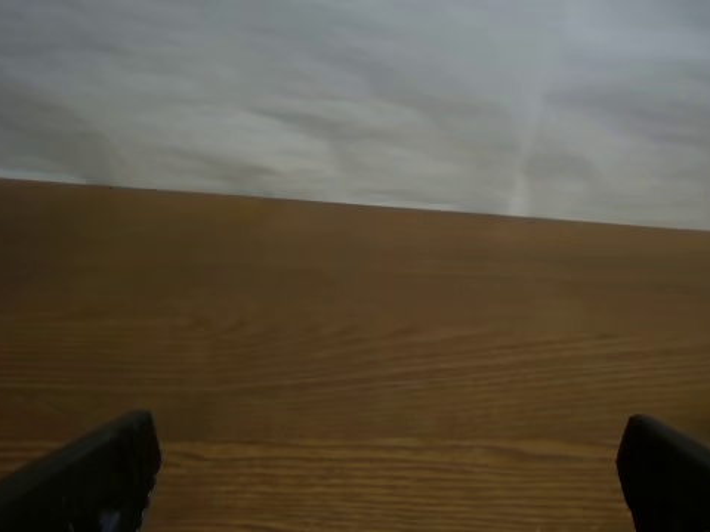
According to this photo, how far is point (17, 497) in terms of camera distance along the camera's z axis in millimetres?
68

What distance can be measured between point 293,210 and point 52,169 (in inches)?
11.70

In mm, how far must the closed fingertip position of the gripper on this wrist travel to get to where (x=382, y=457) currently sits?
221

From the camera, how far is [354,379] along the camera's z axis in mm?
358

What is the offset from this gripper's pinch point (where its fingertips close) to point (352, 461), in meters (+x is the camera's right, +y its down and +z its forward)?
(-0.007, 0.085, 0.199)

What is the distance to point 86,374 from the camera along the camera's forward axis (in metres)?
0.341

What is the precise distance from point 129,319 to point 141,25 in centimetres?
33.4

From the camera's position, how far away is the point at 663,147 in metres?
0.615

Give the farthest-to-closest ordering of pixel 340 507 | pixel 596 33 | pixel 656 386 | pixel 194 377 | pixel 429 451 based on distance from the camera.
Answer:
1. pixel 596 33
2. pixel 656 386
3. pixel 194 377
4. pixel 429 451
5. pixel 340 507

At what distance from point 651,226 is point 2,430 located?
768mm

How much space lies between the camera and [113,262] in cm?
46.8

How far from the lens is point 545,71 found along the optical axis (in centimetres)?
56.3

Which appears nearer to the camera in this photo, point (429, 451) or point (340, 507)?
point (340, 507)

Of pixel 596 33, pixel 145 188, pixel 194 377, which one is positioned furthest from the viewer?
pixel 145 188

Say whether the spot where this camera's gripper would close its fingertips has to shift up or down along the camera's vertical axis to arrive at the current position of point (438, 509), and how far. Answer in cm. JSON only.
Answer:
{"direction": "down", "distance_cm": 10.4}

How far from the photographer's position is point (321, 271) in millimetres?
488

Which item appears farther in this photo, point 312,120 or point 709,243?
point 709,243

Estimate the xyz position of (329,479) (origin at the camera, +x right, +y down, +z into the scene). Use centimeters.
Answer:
(-1.5, 12.6, 28.3)

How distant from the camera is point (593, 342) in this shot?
16.64 inches

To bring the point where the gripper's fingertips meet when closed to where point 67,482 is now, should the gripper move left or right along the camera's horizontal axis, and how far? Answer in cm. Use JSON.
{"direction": "left", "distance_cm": 5.0}

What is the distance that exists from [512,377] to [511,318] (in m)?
0.084

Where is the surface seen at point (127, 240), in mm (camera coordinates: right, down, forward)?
(-233, -27, 507)

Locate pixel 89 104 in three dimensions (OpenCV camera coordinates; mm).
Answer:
(-305, -187, 568)

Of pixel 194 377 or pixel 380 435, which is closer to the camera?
pixel 380 435

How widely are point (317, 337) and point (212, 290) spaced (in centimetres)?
11.4

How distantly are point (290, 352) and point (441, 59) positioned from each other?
0.387m

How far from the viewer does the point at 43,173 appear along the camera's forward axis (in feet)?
1.993
